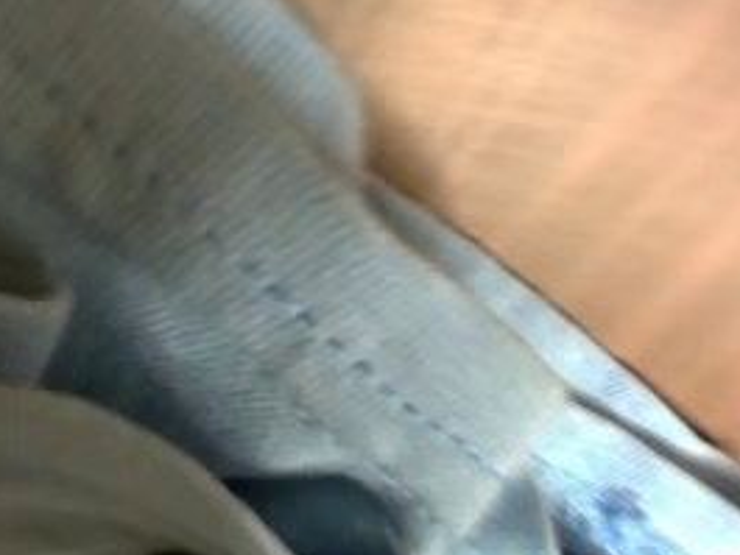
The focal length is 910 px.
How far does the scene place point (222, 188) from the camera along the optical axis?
0.237 feet

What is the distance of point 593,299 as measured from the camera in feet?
0.32

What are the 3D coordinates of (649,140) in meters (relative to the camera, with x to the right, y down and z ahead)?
(0.024, -0.012, 0.085)

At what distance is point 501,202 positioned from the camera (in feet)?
0.28

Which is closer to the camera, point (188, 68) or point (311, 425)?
point (188, 68)

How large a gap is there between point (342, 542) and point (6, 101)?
60 millimetres

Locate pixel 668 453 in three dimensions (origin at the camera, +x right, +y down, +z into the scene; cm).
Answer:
(3.4, 2.1, 11.5)

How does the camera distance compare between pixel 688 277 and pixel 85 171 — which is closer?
pixel 85 171

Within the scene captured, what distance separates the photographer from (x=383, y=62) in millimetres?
72

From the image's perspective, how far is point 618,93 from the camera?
8.1 centimetres

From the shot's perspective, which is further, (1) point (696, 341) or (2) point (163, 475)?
(1) point (696, 341)

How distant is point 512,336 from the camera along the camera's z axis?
9.4cm

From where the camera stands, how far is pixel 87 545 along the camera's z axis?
0.08m

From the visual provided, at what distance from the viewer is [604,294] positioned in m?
0.10

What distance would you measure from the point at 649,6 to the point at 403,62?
0.02 meters

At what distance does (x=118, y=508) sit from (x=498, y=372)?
40 millimetres

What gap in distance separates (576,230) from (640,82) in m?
0.01

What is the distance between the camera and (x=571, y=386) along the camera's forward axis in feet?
0.34

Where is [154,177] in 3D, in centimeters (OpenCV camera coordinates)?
(-1.7, -0.8, 7.0)

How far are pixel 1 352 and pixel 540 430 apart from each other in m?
0.06
